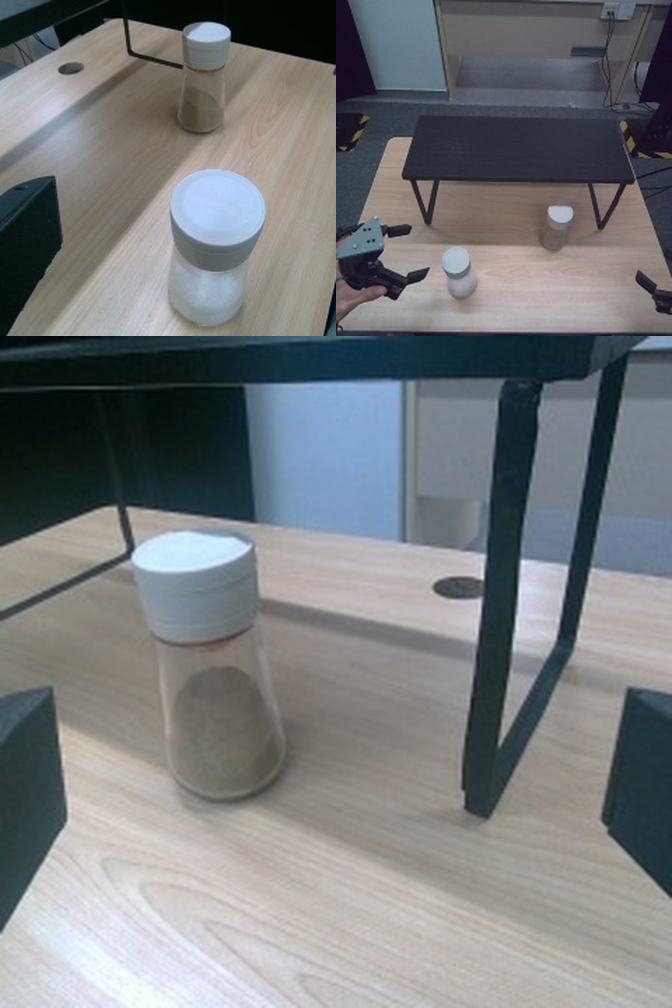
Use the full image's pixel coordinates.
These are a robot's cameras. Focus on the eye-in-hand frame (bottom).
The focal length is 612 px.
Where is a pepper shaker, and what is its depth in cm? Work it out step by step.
Location: (217, 684)
Edges: (190, 531), (230, 799)
Apparent size = √((230 − 190)² + (799 − 531)²) = 271 px
Actual size ≈ 16.8 cm
Distance = focal length × actual size ÷ apparent size = 612 × 16.8 ÷ 271 = 37.9 cm
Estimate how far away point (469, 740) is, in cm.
32.9
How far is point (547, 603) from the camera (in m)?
0.613
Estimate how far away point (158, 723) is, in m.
0.483
